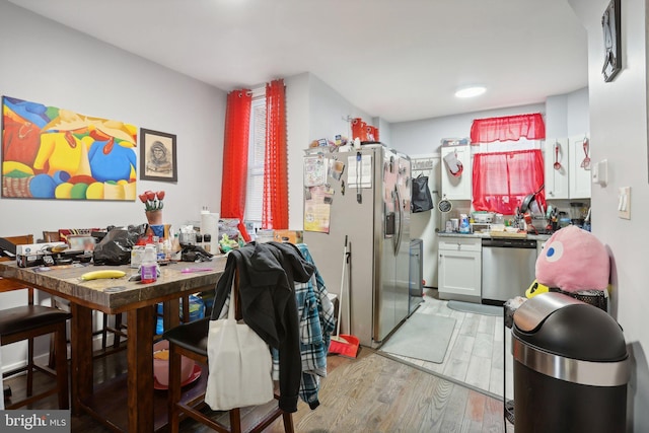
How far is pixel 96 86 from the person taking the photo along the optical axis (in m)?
2.73

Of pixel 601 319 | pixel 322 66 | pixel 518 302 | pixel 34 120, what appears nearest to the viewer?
pixel 601 319

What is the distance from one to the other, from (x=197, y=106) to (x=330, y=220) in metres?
2.04

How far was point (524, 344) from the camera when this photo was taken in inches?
45.1

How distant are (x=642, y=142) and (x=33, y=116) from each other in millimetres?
3494

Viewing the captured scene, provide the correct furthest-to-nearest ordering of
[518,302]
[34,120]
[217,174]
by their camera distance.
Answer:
[217,174], [34,120], [518,302]

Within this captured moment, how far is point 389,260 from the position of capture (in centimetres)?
300

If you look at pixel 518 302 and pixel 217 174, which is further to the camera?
pixel 217 174

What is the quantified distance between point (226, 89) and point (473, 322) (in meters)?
3.91

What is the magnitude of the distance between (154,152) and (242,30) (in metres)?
1.46

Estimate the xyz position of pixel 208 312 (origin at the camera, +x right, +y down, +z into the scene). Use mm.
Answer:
(-1070, 888, 2938)

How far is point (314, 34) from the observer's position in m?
2.69

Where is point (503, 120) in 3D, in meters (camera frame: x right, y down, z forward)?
(2.49, -1.34, 4.43)

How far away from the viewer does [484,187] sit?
14.9ft

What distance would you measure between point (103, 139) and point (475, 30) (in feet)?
10.7

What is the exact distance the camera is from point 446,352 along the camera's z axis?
273cm

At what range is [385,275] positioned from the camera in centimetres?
291

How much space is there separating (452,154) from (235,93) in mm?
3053

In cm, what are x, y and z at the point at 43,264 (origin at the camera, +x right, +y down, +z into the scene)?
(-144, 24, 163)

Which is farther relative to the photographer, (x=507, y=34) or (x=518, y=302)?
(x=507, y=34)

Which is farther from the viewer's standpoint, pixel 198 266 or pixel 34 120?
pixel 34 120

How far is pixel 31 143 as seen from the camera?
2357mm

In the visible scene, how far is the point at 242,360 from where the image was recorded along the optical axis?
47.1 inches
